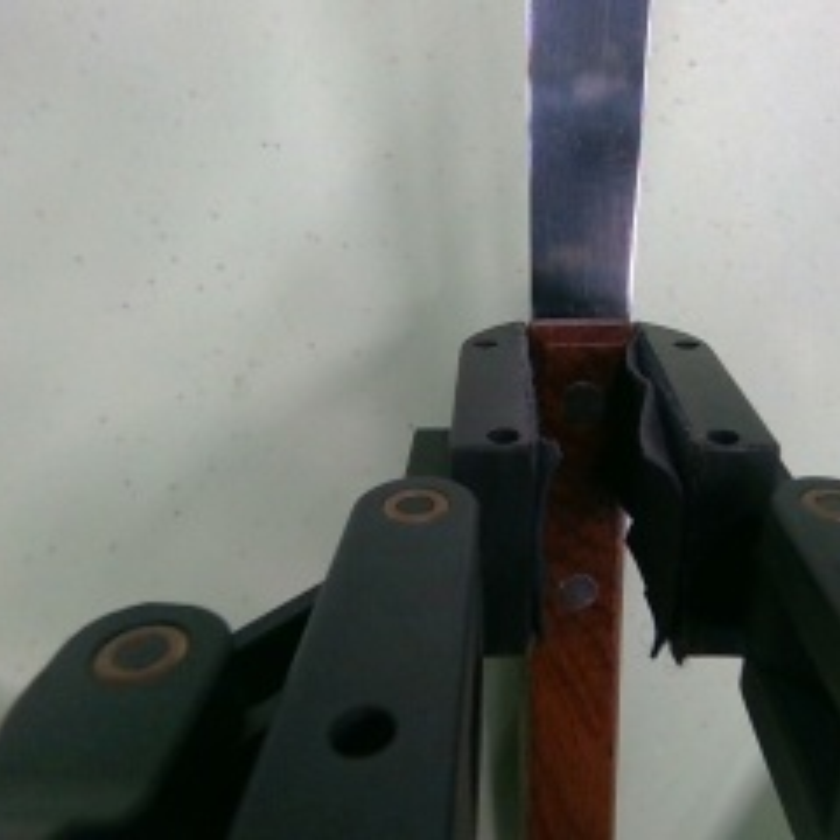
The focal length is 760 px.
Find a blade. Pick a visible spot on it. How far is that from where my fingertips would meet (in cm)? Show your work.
Where the fingertips would meet: at (593, 434), depth: about 11.2 cm
Blade: at (589, 278), depth: about 9.9 cm
Ahead = object depth - fingertip depth = 9.9 - 11.2 = -1.3 cm
Right of the fingertips: about -0.1 cm
Down from the fingertips: about -2.1 cm
Total distance = sqrt(ahead^2 + right^2 + down^2) = sqrt((-1.3)^2 + (-0.1)^2 + (-2.1)^2) = 2.5 cm
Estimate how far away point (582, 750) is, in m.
0.111
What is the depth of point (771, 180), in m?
0.138
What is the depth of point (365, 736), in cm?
5.2
